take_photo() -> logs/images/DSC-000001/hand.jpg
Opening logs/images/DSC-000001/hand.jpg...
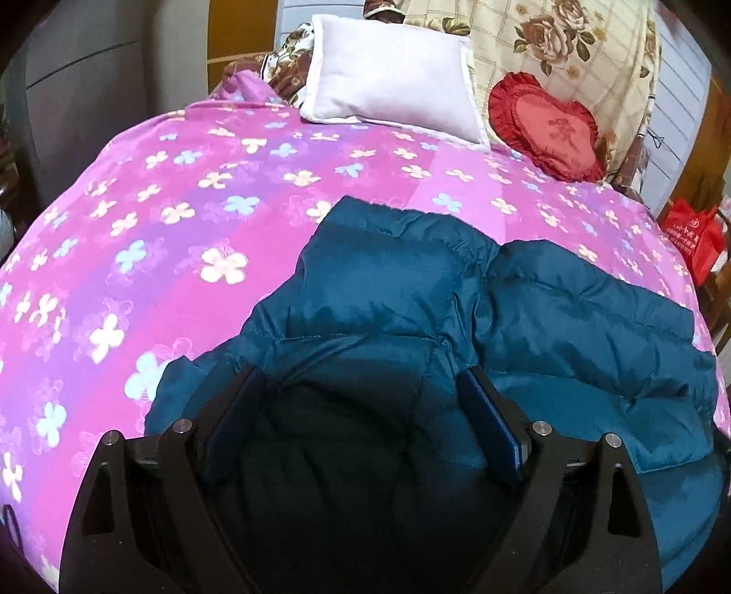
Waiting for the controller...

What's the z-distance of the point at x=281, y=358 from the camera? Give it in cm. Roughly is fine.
roughly 11 cm
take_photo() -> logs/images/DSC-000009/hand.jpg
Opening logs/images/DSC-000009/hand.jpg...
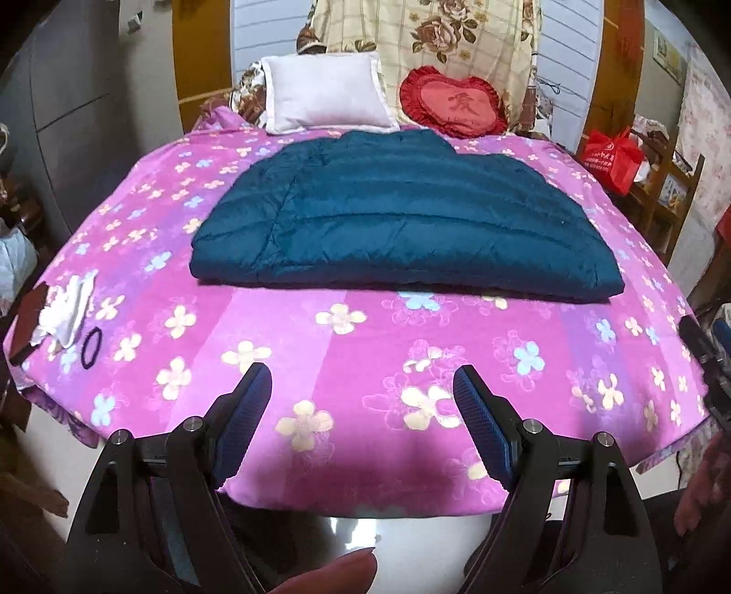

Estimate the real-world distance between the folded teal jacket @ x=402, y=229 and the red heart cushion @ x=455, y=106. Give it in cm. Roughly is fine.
roughly 96 cm
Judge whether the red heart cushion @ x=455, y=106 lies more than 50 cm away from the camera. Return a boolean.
true
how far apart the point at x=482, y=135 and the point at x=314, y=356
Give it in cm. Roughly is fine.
roughly 108 cm
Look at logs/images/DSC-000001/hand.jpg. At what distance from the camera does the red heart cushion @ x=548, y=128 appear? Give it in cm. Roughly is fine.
roughly 58 cm
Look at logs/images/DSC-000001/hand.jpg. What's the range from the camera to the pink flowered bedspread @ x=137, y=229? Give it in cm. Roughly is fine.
roughly 22 cm
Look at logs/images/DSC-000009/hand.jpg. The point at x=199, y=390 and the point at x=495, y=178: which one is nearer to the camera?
the point at x=199, y=390
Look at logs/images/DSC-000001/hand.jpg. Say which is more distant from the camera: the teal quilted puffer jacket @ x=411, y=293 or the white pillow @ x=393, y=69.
the white pillow
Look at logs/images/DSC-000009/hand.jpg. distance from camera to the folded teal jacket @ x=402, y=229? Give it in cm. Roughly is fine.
roughly 26 cm
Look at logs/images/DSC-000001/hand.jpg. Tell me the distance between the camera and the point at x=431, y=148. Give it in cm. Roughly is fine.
roughly 43 cm
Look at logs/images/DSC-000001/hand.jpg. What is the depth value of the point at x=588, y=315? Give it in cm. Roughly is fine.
roughly 10 cm
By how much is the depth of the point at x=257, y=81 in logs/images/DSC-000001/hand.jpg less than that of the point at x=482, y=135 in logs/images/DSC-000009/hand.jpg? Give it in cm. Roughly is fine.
40 cm
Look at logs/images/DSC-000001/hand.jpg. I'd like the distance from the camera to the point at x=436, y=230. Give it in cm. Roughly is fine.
roughly 14 cm
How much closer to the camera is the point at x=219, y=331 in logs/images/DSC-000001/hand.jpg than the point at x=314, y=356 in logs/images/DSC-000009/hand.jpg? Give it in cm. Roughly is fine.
7 cm
